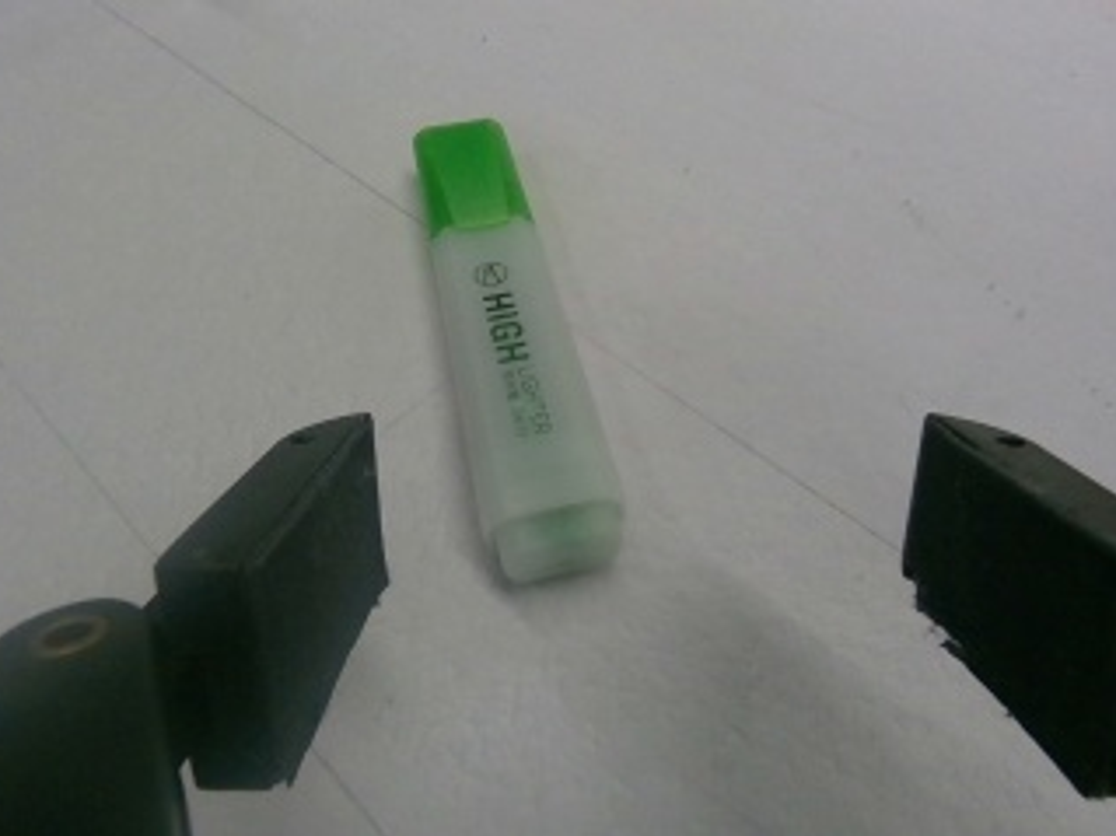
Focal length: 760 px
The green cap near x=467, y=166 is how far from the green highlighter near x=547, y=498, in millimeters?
93

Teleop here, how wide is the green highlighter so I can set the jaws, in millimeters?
24

